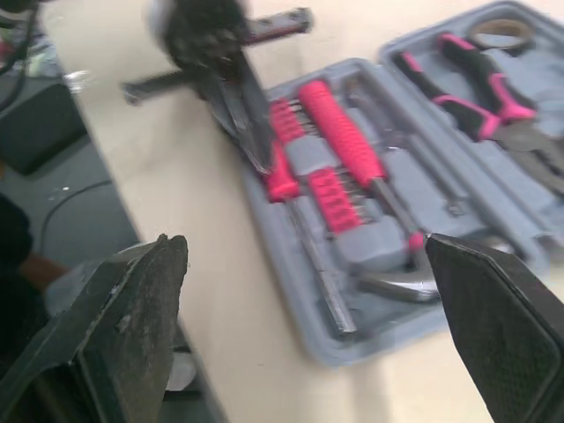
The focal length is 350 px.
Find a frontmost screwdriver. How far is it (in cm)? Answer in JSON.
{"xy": [283, 187], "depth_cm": 20.8}
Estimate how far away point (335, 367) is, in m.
0.167
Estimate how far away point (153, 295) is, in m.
0.074
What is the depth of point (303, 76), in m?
0.265
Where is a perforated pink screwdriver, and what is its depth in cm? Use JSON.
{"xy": [349, 143], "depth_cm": 21.6}
